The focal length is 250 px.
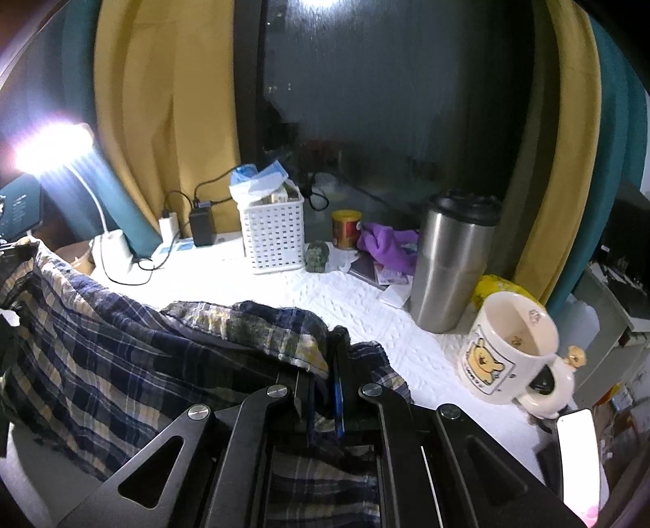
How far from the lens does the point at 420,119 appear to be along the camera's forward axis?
15.77 inches

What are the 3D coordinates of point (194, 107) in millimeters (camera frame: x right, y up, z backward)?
(-206, 271, -295)

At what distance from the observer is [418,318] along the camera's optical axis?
296 mm

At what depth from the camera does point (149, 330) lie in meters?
0.12

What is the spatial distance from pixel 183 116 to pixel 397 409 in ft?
1.52

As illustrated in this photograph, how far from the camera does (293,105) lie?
38.7 centimetres

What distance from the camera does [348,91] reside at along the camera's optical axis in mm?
374

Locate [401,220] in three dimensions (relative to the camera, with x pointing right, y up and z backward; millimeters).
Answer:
(177, 121, -522)

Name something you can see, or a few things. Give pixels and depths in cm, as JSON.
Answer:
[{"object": "steel tumbler", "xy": [451, 260], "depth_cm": 23.4}, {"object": "bear mug", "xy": [508, 349], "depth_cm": 16.4}, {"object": "white basket", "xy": [272, 235], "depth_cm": 37.4}, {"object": "purple cloth", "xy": [386, 243], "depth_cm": 35.1}, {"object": "pants", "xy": [122, 357], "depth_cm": 10.9}]

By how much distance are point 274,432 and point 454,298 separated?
254 millimetres

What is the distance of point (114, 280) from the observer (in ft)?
1.21

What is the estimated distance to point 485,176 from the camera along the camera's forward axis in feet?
1.48

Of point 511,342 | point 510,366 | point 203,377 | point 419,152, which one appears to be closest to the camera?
point 203,377

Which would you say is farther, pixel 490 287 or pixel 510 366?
pixel 490 287

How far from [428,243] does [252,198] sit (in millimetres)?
247

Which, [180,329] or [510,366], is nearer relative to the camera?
[180,329]

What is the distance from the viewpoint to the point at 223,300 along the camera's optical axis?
1.135 feet

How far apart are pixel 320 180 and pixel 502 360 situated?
439 mm
